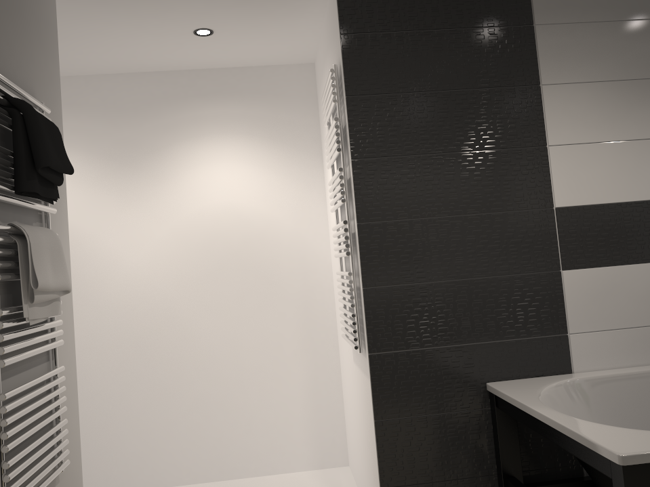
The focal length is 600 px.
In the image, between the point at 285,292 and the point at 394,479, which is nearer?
the point at 394,479

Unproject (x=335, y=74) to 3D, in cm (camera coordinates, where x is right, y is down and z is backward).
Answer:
(5, -76, -267)

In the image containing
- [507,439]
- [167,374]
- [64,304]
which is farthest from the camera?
[167,374]

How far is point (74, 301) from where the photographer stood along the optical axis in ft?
11.9

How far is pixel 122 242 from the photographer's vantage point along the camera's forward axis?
3.66 metres

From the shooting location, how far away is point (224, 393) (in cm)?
368

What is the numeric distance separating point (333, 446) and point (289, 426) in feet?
0.99

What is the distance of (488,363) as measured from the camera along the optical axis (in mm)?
2621

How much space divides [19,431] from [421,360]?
154cm

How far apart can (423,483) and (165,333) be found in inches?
71.8

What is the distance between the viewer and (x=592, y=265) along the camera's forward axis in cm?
268

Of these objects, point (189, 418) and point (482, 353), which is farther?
point (189, 418)

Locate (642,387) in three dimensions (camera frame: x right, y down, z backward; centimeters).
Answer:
(135, 61, -258)

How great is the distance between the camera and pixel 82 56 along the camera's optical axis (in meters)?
3.37

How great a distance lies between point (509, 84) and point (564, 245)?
762mm

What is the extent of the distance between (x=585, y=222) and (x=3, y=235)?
7.57ft

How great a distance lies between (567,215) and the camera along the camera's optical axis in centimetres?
268

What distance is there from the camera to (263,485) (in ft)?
11.6

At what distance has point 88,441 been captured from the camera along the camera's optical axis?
11.8 feet

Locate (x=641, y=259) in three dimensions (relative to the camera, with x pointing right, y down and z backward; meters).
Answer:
(1.42, 0.07, -2.70)

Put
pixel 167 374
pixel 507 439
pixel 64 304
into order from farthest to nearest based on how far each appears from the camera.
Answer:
pixel 167 374 > pixel 507 439 > pixel 64 304

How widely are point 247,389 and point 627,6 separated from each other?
2.89 metres

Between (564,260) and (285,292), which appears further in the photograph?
(285,292)
